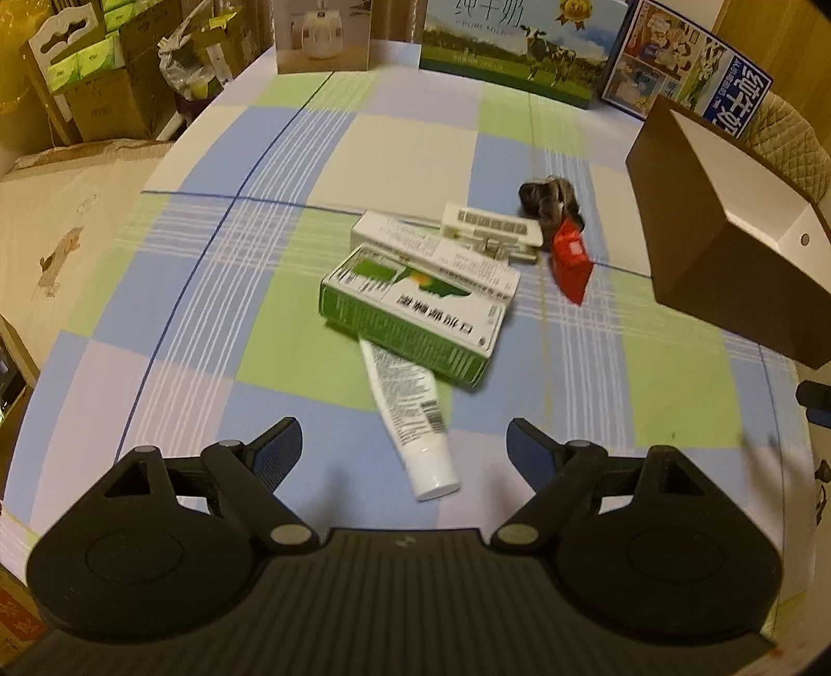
I'd like the distance from the camera to the brown box at (727, 250). If something is missing from the image, reply "missing". approx. 24 centimetres
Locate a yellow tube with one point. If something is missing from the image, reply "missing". missing
depth of the appliance box
If something is missing from the image, reply "missing". approx. 41 centimetres
